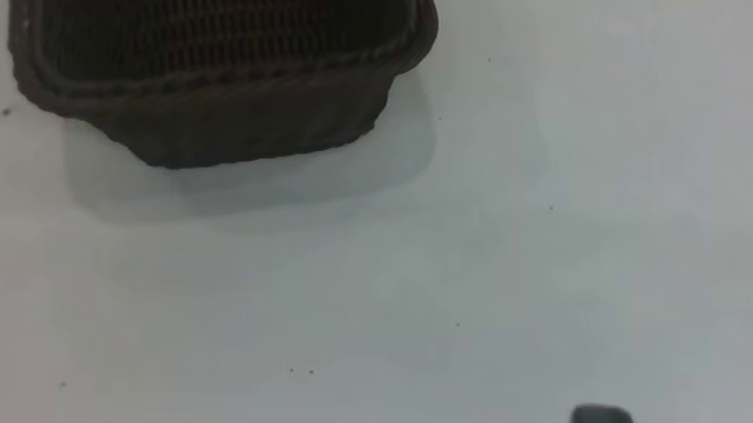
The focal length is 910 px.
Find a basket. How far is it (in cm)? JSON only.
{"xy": [215, 15], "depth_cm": 55.7}
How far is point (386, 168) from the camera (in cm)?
52.2
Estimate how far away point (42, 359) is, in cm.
44.8
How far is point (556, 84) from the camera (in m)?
0.563
